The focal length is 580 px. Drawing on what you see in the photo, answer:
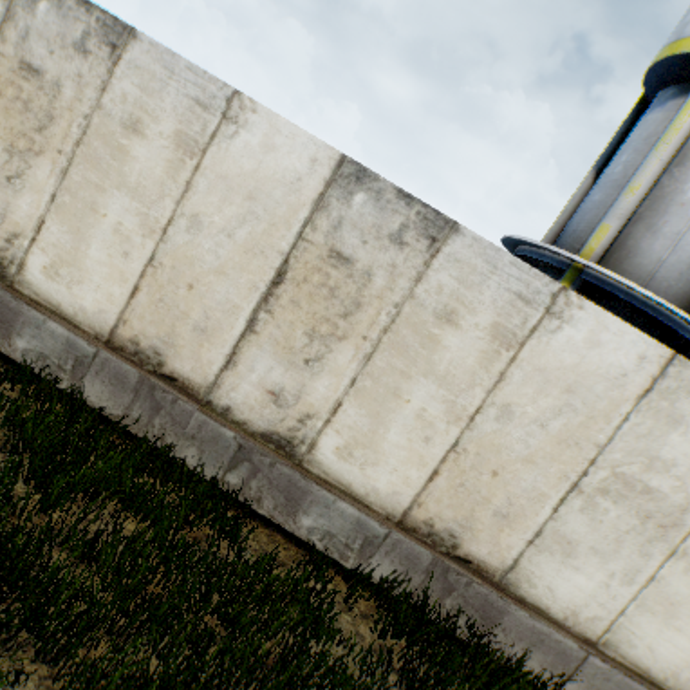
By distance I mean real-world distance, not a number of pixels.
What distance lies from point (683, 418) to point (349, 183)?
3.96 metres

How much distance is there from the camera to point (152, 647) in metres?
3.77

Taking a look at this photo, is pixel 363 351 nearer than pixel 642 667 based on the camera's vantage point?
Yes

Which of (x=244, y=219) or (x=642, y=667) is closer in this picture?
(x=244, y=219)

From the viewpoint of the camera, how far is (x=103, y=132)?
18.8 ft

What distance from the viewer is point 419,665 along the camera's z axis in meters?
5.14

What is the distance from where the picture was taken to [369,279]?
5.86 m

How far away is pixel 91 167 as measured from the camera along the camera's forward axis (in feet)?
18.9

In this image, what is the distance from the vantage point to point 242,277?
5882mm

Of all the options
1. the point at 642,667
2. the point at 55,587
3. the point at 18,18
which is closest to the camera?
the point at 55,587

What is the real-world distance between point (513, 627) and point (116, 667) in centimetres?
448

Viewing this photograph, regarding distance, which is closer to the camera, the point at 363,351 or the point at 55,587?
the point at 55,587

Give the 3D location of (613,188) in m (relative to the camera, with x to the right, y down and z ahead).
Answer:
(5.34, -3.16, 12.53)

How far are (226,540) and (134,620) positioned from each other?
1.88m

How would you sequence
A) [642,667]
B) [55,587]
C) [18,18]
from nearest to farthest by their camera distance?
[55,587]
[18,18]
[642,667]

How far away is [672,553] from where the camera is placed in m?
6.16

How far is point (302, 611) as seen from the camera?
4855 millimetres

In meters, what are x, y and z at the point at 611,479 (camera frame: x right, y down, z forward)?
(2.62, 1.35, 6.08)

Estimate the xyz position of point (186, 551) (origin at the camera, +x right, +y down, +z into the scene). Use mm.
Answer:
(-1387, 1788, 4821)

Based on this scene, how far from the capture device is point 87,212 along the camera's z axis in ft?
19.1

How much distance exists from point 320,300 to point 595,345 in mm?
2693

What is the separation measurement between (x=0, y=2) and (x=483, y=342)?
19.4 feet

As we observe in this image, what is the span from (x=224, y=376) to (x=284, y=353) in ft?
2.27
